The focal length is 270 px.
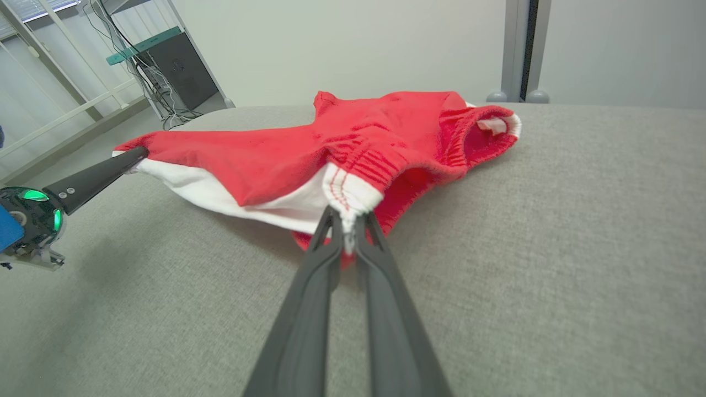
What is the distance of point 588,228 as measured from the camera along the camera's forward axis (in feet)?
0.491

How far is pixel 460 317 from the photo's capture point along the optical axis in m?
0.133

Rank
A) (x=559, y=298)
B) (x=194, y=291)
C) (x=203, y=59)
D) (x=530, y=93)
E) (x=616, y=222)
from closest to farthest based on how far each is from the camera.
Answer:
(x=559, y=298) → (x=616, y=222) → (x=194, y=291) → (x=530, y=93) → (x=203, y=59)

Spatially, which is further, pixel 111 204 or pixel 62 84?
pixel 62 84

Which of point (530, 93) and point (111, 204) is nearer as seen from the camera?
point (111, 204)

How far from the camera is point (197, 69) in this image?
76.80 inches

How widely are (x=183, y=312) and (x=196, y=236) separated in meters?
0.075

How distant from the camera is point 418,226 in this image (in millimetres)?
181

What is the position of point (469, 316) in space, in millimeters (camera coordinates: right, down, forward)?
(59, 61, 132)

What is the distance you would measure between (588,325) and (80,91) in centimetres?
349.5

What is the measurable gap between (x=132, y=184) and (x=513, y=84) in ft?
2.202

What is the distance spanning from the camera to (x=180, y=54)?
1.838 meters

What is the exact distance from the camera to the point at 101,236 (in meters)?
0.295

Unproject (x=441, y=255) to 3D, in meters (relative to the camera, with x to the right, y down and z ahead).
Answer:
(0.054, 0.037, 0.161)

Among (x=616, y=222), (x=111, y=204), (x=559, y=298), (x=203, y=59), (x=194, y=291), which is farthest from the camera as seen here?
(x=203, y=59)

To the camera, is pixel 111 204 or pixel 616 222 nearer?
pixel 616 222

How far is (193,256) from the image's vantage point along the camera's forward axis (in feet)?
0.728

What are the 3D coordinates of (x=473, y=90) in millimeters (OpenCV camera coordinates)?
(255, -217, 555)

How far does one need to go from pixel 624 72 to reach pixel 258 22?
2.677 feet

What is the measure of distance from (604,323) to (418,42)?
1.873 feet

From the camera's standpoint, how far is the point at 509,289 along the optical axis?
13.6 centimetres

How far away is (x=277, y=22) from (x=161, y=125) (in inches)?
71.56

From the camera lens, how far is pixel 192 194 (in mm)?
217
